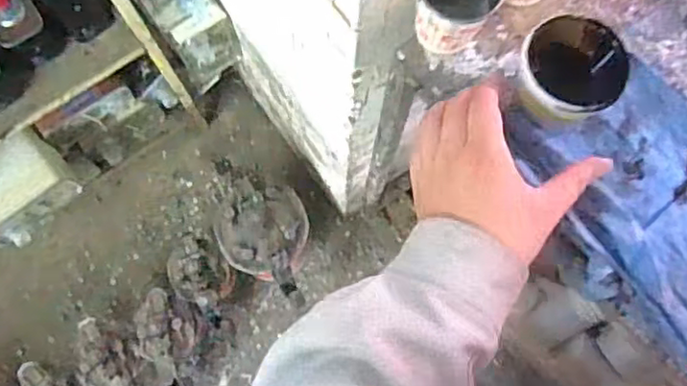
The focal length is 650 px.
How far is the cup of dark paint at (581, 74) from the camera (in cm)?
50.1
